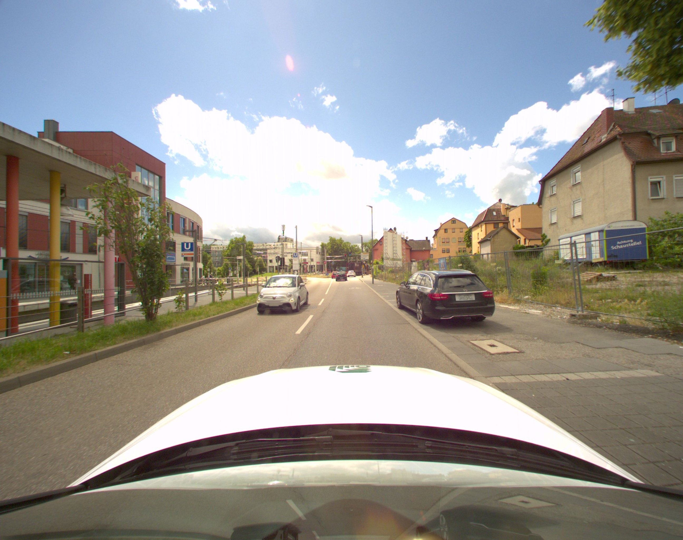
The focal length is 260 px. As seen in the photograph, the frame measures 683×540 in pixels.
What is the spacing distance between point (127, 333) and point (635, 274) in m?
23.3

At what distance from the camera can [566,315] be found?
6.87 meters

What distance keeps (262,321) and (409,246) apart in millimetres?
56181

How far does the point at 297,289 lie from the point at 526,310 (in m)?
8.11

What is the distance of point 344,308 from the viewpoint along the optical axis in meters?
10.7

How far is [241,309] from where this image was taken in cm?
1038

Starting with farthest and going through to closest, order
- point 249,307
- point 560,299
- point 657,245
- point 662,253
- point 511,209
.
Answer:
point 511,209 > point 662,253 > point 657,245 > point 249,307 > point 560,299

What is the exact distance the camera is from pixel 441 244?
79709 mm

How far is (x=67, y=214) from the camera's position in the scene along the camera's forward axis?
9.09 m

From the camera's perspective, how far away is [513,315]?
7.44 metres

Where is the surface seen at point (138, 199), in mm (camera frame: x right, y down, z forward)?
(-5850, -1907, 7189)

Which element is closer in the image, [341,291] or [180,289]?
[180,289]

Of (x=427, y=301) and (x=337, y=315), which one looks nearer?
(x=427, y=301)

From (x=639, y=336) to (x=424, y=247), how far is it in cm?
6353

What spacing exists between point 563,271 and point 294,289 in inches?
760

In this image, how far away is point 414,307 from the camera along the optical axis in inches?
301

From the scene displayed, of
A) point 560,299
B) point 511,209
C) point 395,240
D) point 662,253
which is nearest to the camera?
point 560,299

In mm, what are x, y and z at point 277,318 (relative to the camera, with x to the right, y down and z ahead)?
(-2372, 1694, 8827)

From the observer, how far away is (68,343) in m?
5.05

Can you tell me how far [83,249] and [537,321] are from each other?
3514cm

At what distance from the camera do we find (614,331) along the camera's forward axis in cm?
521

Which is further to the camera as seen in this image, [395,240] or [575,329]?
[395,240]

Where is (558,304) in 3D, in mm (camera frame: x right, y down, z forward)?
(7142, 1200, 8590)
